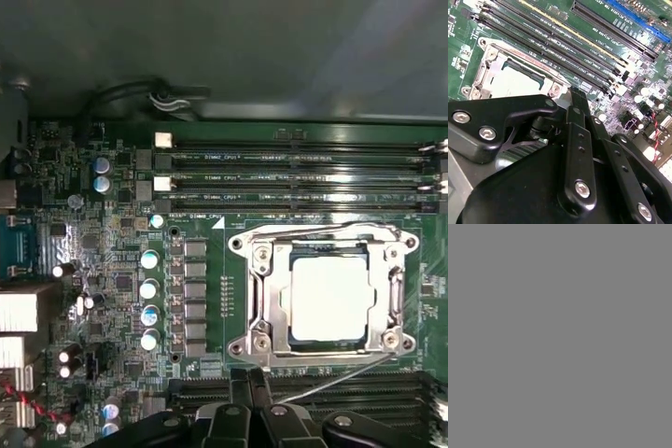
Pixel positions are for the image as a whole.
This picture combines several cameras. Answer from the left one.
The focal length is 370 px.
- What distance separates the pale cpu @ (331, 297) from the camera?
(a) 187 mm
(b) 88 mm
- a
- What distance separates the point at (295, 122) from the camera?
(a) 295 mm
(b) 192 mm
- b
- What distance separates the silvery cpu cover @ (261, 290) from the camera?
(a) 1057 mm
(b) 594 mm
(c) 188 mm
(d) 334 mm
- c
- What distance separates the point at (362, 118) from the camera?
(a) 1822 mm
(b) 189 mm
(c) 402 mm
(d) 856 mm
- b
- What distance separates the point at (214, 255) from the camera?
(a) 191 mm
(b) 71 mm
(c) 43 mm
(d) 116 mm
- a
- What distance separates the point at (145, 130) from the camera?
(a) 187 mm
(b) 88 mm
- a
